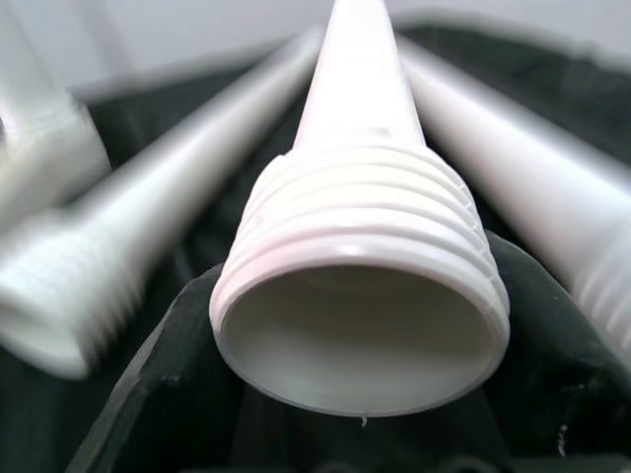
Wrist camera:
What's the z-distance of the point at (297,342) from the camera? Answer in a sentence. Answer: The depth is 7.5 centimeters.
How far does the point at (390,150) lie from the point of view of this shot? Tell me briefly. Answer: 6.5 centimeters.
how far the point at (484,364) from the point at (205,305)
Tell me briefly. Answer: Estimated: 4.6 centimeters.
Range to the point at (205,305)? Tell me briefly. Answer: 6.8 centimeters.
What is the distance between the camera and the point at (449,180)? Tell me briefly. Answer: Close to 6.5 centimeters.
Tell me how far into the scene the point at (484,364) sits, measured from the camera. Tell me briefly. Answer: Roughly 6.3 centimeters from the viewpoint.
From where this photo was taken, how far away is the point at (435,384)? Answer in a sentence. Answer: I'd estimate 6.7 centimeters.
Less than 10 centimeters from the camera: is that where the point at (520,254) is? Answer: Yes.
